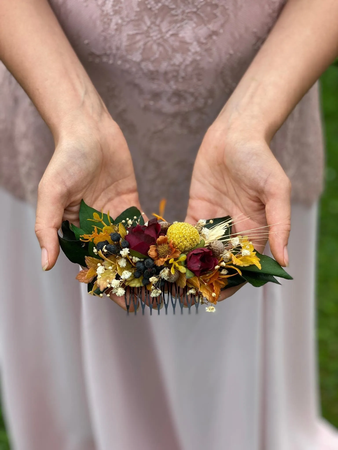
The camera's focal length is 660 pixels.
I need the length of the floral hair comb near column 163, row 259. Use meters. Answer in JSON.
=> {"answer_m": 0.165}
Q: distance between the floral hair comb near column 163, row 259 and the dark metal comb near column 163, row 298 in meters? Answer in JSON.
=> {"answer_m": 0.031}
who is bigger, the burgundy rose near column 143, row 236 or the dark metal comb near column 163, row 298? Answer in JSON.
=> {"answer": "dark metal comb"}
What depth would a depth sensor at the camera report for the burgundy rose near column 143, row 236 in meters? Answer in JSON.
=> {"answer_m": 0.467}
